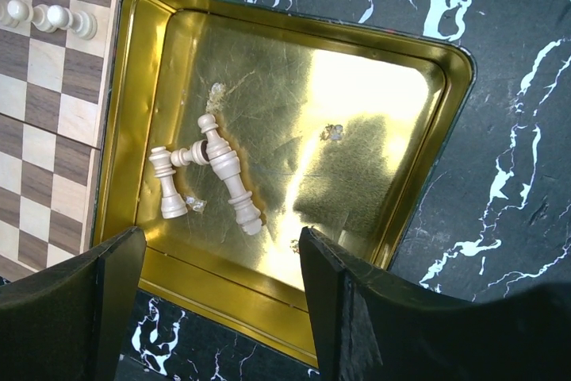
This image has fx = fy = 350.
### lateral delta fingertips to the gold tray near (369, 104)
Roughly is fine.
0.08 meters to the right

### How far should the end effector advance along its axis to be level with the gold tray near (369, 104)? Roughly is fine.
0.08 meters

